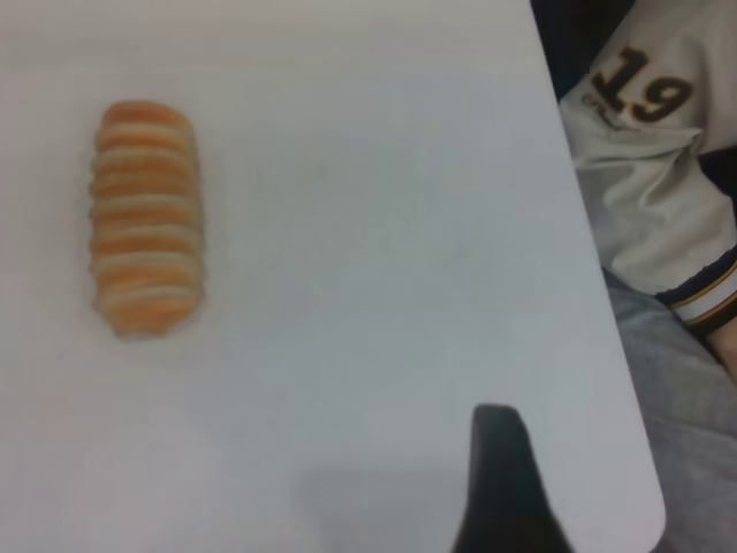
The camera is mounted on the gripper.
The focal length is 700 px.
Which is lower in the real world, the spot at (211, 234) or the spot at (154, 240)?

spot at (211, 234)

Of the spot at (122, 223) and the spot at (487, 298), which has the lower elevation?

spot at (487, 298)

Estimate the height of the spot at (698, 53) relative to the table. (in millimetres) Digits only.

20

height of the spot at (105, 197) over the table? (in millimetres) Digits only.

35

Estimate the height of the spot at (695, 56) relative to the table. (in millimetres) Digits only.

18

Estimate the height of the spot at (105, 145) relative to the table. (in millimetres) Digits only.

36

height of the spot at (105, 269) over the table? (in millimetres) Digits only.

34

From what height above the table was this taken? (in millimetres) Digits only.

431

